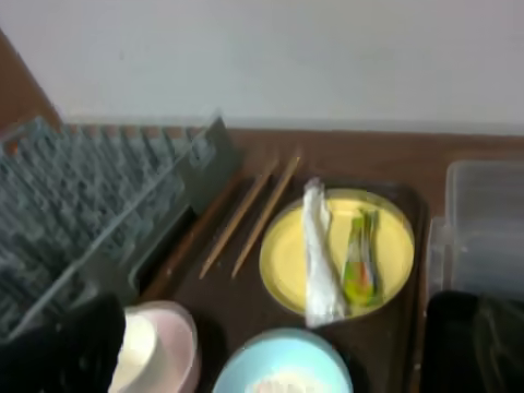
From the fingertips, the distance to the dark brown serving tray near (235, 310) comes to 0.342 m.
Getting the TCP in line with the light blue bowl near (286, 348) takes 0.008 m to the left and 0.192 m down.
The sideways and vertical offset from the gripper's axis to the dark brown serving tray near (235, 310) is 0.070 m to the left and 0.224 m down.
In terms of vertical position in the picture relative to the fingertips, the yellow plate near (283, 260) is further up.
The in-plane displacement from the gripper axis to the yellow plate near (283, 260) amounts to 0.016 m to the left and 0.193 m down.
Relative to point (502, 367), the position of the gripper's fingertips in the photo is higher.
